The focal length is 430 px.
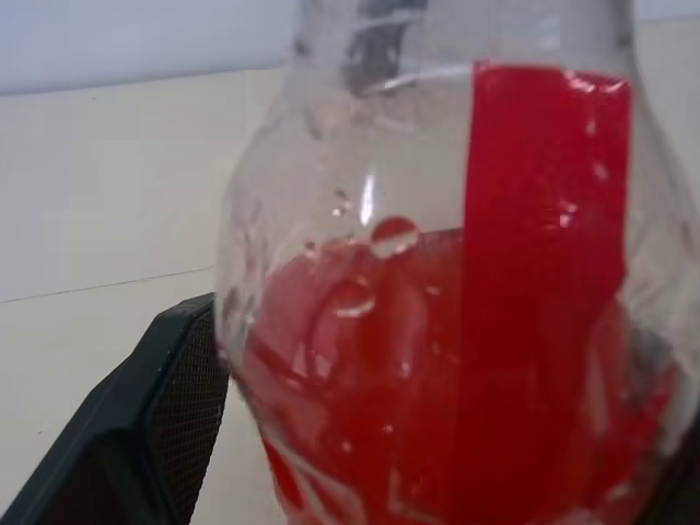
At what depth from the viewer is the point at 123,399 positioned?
6.0 centimetres

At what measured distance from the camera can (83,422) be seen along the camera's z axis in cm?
5.9

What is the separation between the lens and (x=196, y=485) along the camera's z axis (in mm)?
72

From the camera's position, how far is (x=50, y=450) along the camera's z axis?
2.27 inches

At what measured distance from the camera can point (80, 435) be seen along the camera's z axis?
5.8cm

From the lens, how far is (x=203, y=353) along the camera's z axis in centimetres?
7.6

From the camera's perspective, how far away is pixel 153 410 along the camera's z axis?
60 millimetres
